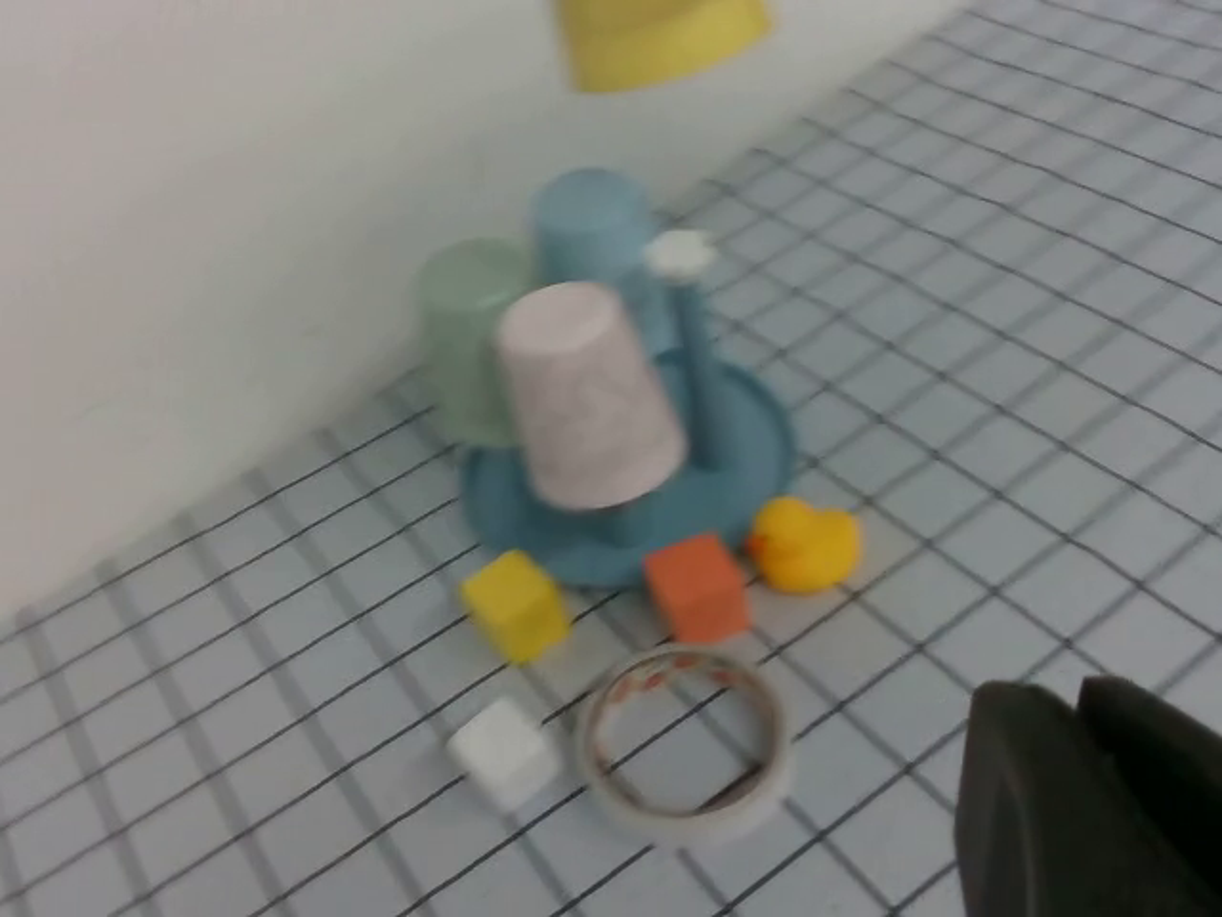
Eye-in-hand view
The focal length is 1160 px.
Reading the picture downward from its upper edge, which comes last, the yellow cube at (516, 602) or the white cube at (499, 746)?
the white cube

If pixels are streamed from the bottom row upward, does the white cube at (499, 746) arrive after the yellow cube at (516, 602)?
no

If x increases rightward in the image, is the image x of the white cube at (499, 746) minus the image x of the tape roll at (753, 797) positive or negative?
negative

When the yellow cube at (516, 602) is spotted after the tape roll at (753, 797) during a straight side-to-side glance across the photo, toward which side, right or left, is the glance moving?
left

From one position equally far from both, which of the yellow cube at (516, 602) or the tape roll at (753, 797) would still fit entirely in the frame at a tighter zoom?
the yellow cube

